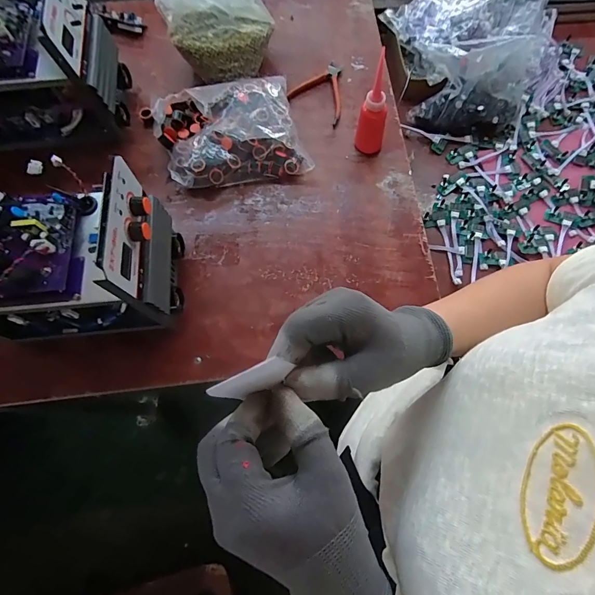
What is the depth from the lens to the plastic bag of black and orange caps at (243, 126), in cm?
62.1
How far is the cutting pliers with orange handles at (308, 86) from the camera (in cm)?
67.8
